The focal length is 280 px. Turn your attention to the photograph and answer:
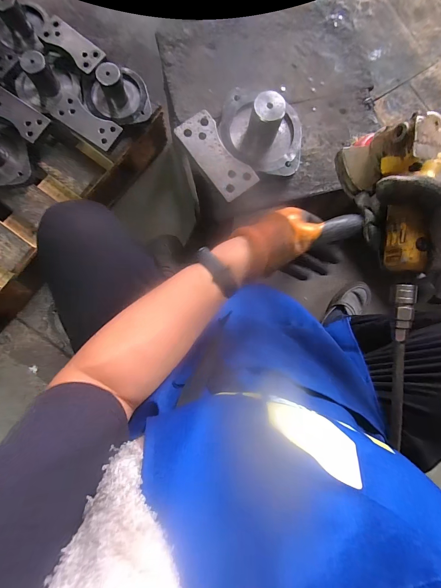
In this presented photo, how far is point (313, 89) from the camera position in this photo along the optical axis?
523 millimetres

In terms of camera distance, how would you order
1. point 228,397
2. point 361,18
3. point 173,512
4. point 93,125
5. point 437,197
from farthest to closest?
point 361,18 > point 93,125 > point 437,197 > point 228,397 > point 173,512

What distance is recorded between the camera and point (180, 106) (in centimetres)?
49.3

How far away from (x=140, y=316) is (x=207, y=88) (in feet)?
1.477

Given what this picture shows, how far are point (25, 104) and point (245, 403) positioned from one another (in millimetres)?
760

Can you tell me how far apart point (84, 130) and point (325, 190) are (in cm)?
53.2

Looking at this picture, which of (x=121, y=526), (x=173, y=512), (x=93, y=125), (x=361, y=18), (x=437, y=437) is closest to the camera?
(x=121, y=526)

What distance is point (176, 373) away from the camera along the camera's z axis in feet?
1.123

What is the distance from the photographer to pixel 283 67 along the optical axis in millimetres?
523

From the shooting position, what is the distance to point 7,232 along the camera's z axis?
24.71 inches

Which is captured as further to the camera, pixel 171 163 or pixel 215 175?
pixel 171 163

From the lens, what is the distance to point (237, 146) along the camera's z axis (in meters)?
0.480

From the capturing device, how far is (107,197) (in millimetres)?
732

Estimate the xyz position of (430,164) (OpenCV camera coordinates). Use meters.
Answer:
(0.221, -0.136, 0.296)

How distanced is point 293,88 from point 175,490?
63.5cm

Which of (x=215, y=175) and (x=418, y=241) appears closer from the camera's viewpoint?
(x=418, y=241)

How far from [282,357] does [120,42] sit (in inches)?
40.99

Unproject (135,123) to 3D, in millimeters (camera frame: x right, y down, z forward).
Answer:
(-193, -386, 638)

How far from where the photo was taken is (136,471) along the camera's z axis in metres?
0.153

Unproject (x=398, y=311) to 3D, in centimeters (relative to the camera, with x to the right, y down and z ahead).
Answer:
(19.5, 1.9, 30.8)

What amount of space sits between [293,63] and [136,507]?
0.681m

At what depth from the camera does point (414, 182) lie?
27.9cm

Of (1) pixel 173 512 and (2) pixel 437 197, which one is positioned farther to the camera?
(2) pixel 437 197
